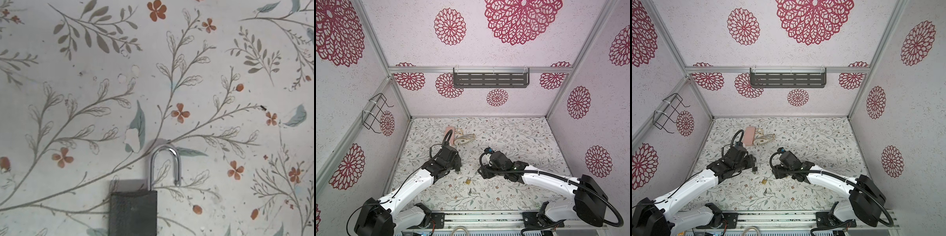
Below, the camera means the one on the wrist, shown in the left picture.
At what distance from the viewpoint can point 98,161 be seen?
216 mm

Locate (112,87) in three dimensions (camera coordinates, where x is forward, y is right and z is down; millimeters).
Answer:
(223, -31, -21)

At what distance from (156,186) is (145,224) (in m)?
0.026

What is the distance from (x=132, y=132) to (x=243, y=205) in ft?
0.339

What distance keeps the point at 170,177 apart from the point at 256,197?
0.245 feet

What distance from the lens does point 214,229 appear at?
227 mm

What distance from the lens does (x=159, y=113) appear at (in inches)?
8.98

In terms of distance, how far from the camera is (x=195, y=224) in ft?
0.736

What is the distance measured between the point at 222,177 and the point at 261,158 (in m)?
0.039

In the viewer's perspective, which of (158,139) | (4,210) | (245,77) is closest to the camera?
(4,210)

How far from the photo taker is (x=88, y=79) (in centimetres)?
22.0

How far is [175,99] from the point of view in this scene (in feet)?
0.762

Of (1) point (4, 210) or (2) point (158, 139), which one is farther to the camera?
(2) point (158, 139)

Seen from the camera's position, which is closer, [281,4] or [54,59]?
[54,59]

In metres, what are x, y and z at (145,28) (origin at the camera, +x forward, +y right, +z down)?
(0.234, -0.008, -0.066)

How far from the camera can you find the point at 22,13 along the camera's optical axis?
8.50 inches

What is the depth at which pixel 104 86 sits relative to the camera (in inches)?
8.74

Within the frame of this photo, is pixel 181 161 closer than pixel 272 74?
Yes

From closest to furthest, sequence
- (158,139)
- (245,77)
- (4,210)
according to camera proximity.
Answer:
(4,210)
(158,139)
(245,77)

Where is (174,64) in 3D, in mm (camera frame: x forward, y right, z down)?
(236, 15, -40)

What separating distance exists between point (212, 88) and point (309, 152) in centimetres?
10.7

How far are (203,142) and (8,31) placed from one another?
15.4 centimetres

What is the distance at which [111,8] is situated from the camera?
0.754 feet
